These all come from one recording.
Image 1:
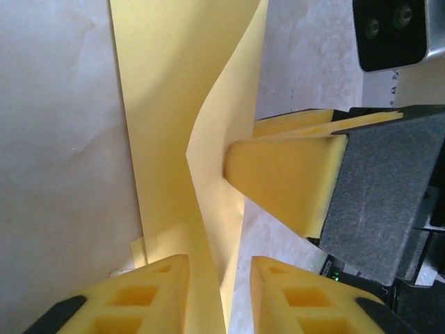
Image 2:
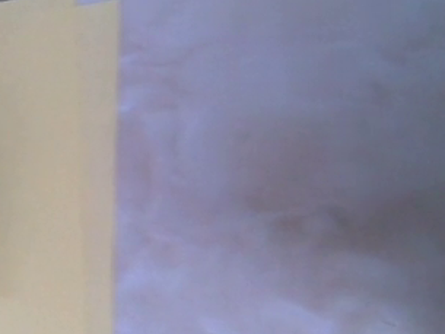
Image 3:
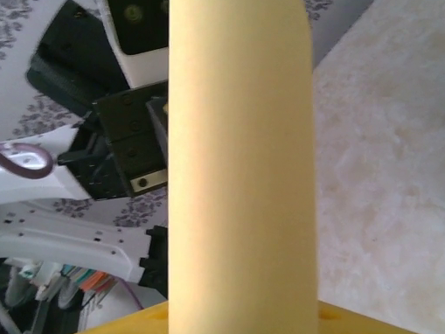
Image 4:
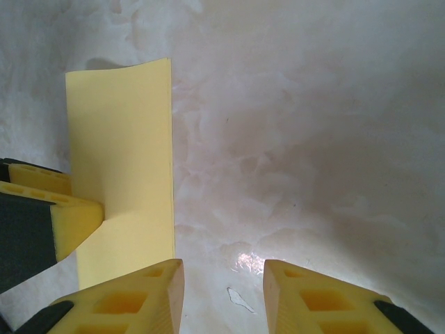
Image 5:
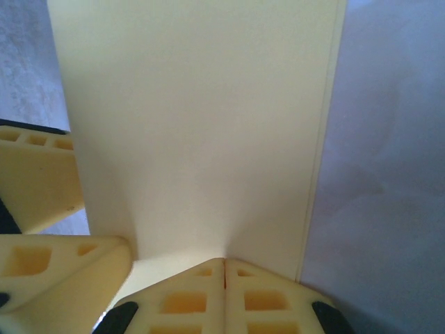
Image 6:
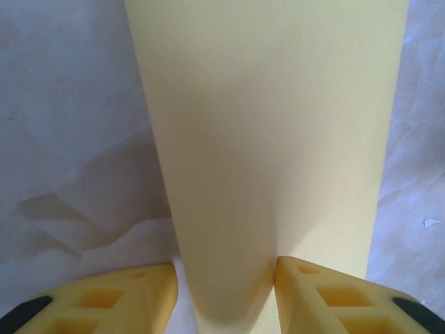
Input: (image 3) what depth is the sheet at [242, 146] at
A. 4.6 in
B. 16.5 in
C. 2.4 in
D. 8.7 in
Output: C.
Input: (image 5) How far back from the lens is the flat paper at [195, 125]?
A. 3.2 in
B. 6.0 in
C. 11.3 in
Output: A.
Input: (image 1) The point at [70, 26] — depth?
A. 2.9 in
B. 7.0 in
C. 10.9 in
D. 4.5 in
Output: A.
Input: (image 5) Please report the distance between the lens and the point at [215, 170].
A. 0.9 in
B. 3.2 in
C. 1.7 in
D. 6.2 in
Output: B.
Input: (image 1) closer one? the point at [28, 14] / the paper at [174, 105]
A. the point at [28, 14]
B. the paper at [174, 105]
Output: A.
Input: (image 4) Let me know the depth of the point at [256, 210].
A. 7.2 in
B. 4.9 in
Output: B.
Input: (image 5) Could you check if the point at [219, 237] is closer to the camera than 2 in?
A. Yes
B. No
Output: B.
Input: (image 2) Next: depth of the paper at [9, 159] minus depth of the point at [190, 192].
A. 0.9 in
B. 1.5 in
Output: B.
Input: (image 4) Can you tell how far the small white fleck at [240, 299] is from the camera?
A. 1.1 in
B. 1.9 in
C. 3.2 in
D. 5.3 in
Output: D.
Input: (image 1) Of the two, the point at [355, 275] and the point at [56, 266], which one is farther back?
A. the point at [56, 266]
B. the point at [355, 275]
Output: B.
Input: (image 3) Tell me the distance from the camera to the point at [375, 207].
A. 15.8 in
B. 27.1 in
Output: A.
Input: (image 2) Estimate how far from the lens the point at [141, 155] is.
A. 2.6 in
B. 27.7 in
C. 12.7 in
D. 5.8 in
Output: D.
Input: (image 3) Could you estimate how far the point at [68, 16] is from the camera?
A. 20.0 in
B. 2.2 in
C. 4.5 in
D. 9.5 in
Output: D.
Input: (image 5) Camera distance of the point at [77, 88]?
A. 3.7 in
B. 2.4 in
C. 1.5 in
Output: A.
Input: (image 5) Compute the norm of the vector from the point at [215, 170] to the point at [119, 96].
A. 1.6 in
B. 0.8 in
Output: A.
